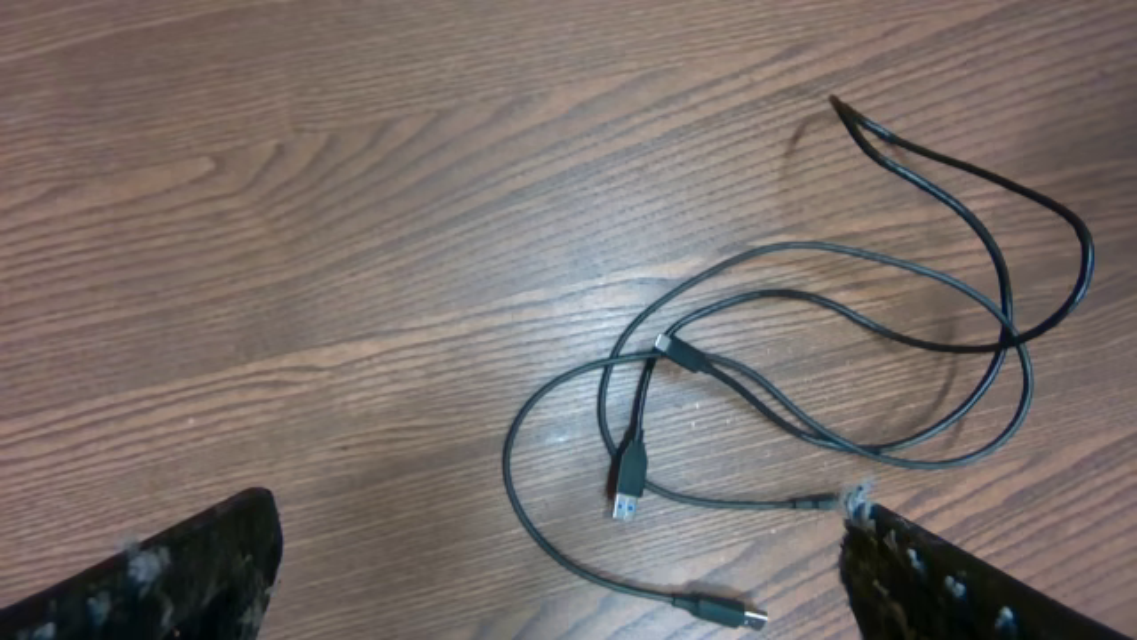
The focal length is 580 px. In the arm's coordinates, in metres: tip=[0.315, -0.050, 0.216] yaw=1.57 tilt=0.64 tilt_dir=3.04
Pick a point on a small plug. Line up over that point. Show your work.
Small plug: pixel (633, 454)
Going straight down, the gripper lands at: (535, 456)
Gap right in the image ≈ 0.051 m
Gap up in the image ≈ 0.003 m
Image right, in the arm's axes = (cos(yaw), sin(yaw)) = (cos(1.57), sin(1.57)) = (0.001, 1.000)
Image up, in the arm's axes = (-sin(yaw), cos(yaw)) = (-1.000, 0.001)
Move = gap right · image right + gap up · image up = 0.051 · (0.001, 1.000) + 0.003 · (-1.000, 0.001) = (-0.003, 0.051) m
New position = tip + move = (0.315, -0.050) + (-0.003, 0.051) = (0.312, 0.001) m
Distance to move = √((-0.003)² + 0.051²) = 0.051 m
Lined up before the move (within 0.02 m)? 0.051 ≥ 0.02, so no
